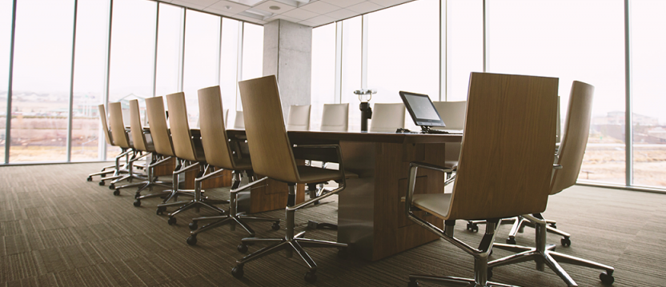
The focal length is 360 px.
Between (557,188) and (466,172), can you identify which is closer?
(466,172)

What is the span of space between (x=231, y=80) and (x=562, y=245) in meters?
8.07

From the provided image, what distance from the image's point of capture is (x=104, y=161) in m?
7.97

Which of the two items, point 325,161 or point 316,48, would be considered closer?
point 325,161

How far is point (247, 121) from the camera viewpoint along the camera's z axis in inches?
85.6

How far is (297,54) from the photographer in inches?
349

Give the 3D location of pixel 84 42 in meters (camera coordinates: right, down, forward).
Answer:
(-4.92, -2.01, 7.37)

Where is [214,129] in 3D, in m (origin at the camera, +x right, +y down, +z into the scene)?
(-0.84, -0.10, 2.62)

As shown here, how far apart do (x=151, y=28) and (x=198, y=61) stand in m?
1.14

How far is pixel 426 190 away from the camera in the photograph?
2.51 m

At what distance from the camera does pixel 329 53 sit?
869cm

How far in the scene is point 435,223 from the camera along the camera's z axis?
2730mm

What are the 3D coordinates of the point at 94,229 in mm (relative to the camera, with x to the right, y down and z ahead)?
(-1853, 674, 2888)

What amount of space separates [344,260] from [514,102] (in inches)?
57.2

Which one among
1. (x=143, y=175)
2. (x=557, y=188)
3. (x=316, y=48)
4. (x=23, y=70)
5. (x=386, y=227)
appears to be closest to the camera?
(x=557, y=188)

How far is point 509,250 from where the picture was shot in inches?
93.6

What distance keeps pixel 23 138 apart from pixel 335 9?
657 cm

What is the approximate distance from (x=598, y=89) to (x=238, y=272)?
569cm

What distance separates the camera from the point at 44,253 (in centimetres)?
236

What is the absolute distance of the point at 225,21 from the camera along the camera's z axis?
8.74 meters

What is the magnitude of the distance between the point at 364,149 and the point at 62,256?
1993 mm

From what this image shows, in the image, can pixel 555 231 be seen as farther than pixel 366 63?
No

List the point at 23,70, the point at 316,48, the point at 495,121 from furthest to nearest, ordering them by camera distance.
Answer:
1. the point at 316,48
2. the point at 23,70
3. the point at 495,121
